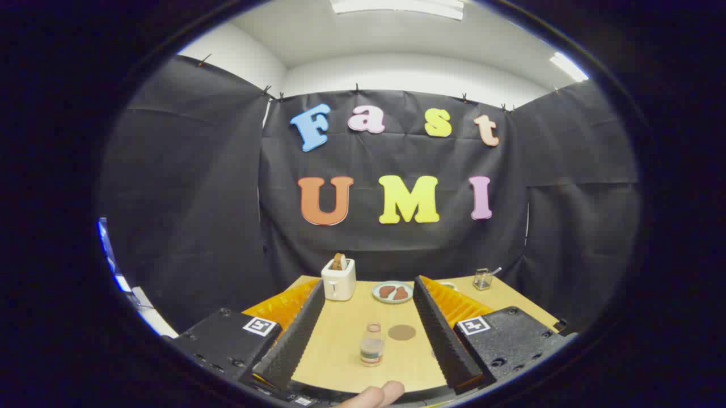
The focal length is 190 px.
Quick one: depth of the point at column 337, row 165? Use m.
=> That's 1.045 m.
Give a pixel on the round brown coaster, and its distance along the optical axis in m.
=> column 401, row 332, 0.495 m
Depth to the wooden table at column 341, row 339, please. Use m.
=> The camera is 0.449 m from the wooden table at column 341, row 339.
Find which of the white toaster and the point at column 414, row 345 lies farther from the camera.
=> That's the white toaster.
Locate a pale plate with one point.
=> column 392, row 293
